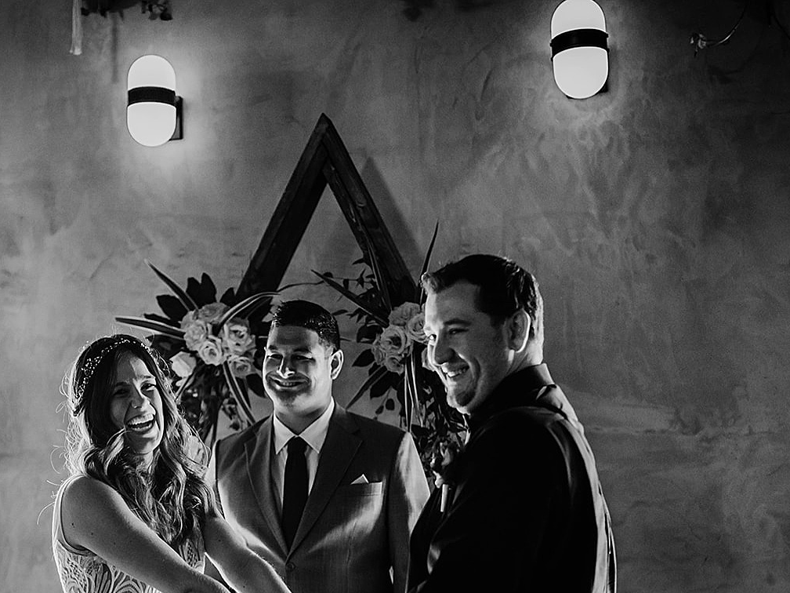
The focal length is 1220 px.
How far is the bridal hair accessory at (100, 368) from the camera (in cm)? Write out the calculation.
Opposite edges: (69, 406), (165, 362)
Actual size ≈ 19.8 cm
Size in the image = √((165 - 69)² + (406 - 362)²) = 106 px
Depth = focal length · actual size / size in the image = 1220 · 19.8 / 106 = 227.9 cm
